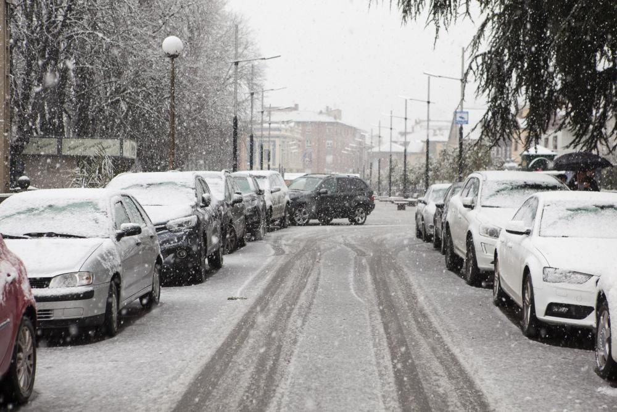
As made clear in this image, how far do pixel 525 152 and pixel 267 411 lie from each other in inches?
441

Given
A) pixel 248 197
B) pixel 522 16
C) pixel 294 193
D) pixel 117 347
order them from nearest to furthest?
pixel 117 347, pixel 522 16, pixel 248 197, pixel 294 193

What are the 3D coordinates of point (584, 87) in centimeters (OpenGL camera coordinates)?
(456, 196, -1280)

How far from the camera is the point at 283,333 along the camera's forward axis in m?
8.09

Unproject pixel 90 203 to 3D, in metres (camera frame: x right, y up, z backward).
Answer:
(-2.44, 0.03, -8.69)

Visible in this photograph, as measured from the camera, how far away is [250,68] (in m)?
58.8

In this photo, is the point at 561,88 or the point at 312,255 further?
the point at 312,255

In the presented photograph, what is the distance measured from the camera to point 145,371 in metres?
6.49

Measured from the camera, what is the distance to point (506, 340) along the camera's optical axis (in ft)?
26.1

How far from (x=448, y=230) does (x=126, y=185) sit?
5795 millimetres

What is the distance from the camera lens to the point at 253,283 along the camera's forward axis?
12.1 meters

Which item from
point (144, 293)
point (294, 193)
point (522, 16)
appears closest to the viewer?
point (144, 293)

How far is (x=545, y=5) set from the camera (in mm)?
12039

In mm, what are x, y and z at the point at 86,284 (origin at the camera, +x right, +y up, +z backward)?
(-2133, -754, -7457)

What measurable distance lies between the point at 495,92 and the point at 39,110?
2334 cm

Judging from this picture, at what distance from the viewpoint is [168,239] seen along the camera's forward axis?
11852mm

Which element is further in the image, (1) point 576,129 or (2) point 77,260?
(1) point 576,129

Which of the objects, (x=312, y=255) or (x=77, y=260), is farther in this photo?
(x=312, y=255)

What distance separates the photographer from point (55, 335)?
8102 mm

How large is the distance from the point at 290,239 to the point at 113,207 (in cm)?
1247

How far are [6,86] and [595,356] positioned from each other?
18935 millimetres

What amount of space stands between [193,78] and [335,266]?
2471 centimetres

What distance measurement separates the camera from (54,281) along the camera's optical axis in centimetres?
734
